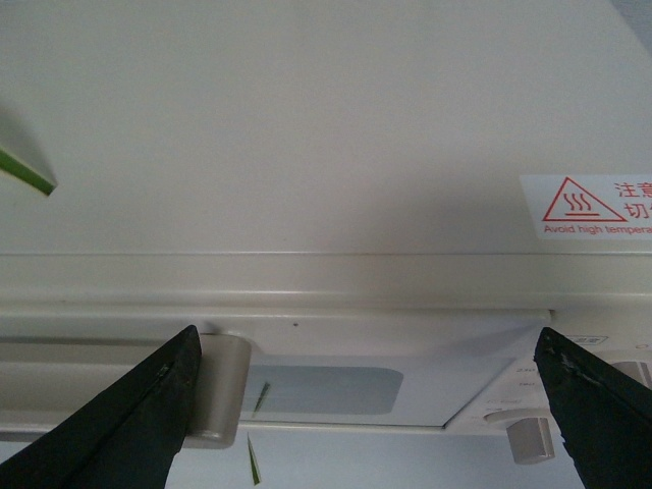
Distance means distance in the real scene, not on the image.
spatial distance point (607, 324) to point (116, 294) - 12.8 cm
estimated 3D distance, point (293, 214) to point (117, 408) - 6.2 cm
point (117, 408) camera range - 7.1 cm
